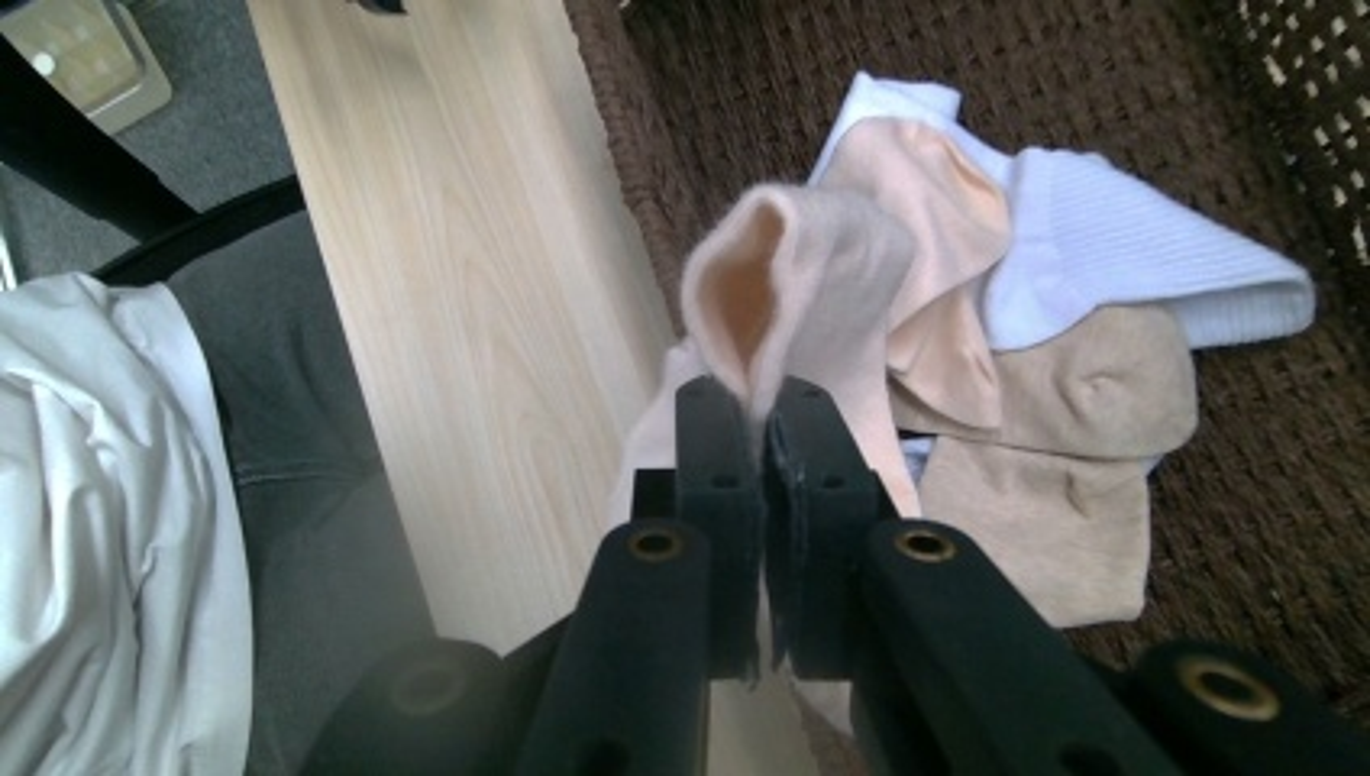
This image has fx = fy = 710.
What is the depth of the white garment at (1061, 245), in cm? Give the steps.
Real size ≈ 8.5 cm
Endpoints: (1016, 347), (1101, 158)
Size in pixels = √((1101 - 1016)² + (347 - 158)²) = 207 px
Depth = focal length · real size / size in pixels = 710 · 8.5 / 207 = 29.2 cm
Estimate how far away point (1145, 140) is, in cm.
29.8
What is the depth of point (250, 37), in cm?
117.0
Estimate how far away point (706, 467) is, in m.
0.084
